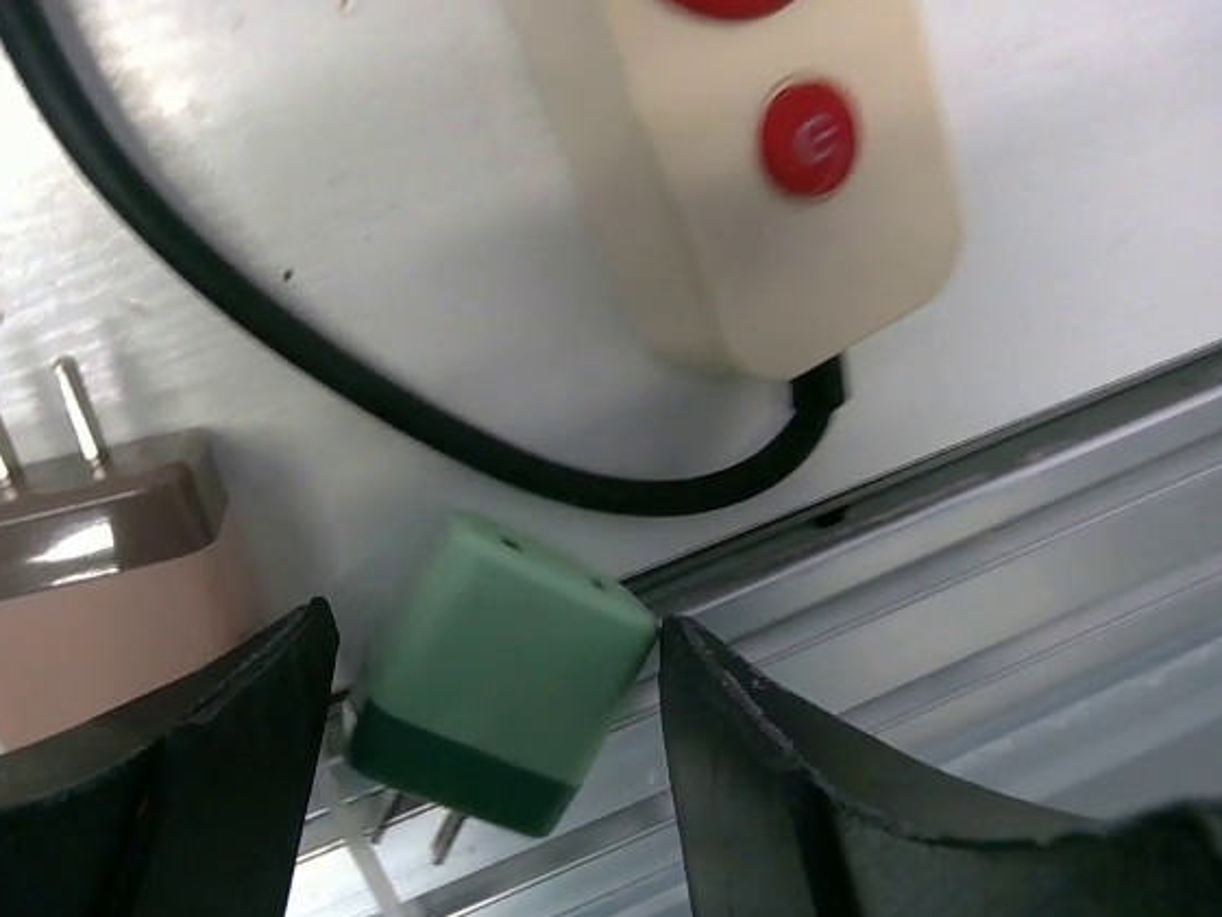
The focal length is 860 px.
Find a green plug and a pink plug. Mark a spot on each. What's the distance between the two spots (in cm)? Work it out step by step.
Green plug: at (499, 665), depth ~ 13.5 cm
Pink plug: at (62, 558), depth ~ 11.9 cm
Offset in the image plane ~ 6.4 cm
Depth offset = 13.5 - 11.9 = 1.6 cm
Distance = sqrt(offset in the image plane**2 + depth offset**2) = sqrt(6.4**2 + 1.6**2) = 6.6 cm
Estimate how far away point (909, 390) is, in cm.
17.0
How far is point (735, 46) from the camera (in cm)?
11.2
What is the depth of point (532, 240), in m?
0.144
